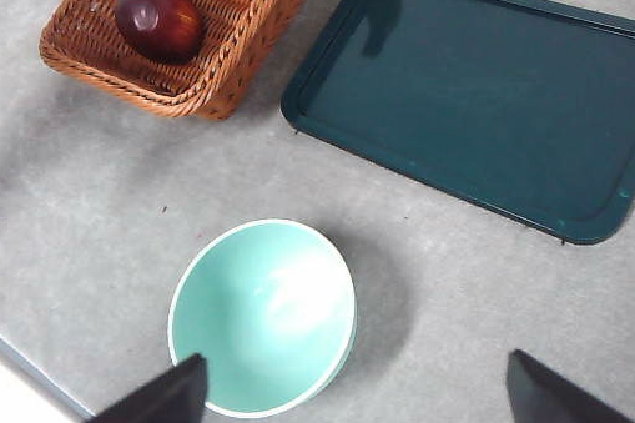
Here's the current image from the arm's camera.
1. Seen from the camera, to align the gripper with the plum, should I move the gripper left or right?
left
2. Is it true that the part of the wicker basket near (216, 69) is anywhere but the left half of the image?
no
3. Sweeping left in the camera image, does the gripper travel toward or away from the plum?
toward
